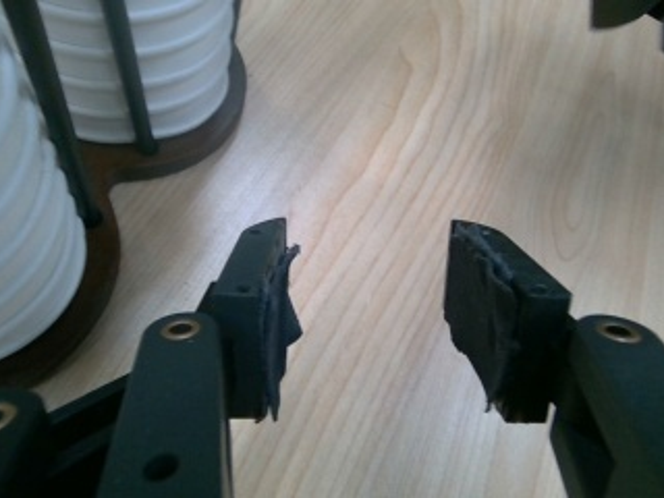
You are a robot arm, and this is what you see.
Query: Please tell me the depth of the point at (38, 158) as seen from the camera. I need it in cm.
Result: About 11.8 cm from the camera.
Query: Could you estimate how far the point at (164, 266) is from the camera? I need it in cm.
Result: 17.9 cm or so.
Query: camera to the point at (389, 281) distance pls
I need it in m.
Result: Looks like 0.203 m.
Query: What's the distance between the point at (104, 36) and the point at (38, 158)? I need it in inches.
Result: Close to 1.9 in.
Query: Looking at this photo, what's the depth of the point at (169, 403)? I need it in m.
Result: About 0.057 m from the camera.
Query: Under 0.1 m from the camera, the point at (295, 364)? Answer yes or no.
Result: no
